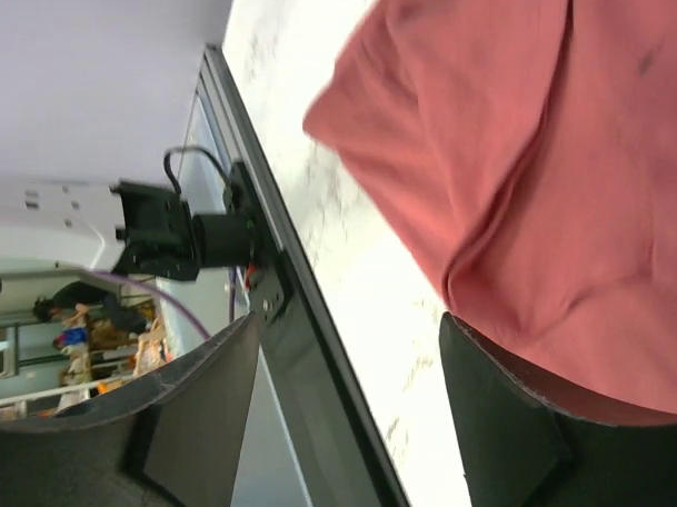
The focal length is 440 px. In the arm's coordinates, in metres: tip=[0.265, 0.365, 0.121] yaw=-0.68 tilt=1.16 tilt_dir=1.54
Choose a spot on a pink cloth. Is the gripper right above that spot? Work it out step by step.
Pink cloth: pixel (527, 137)
Spot straight below the gripper: (532, 299)
Gap right in the image ≈ 0.007 m
Gap up in the image ≈ 0.075 m
Image right, in the arm's axes = (cos(yaw), sin(yaw)) = (cos(-0.68), sin(-0.68)) = (0.778, -0.629)
Image up, in the arm's axes = (-sin(yaw), cos(yaw)) = (0.629, 0.778)
Move = gap right × image right + gap up × image up = 0.007 × (0.778, -0.629) + 0.075 × (0.629, 0.778) = (0.053, 0.054) m
Goal = tip + move = (0.265, 0.365) + (0.053, 0.054) = (0.318, 0.419) m
Length of the move = √(0.053² + 0.054²) = 0.076 m
Lined up (within 0.02 m)? 0.076 ≥ 0.02, so no
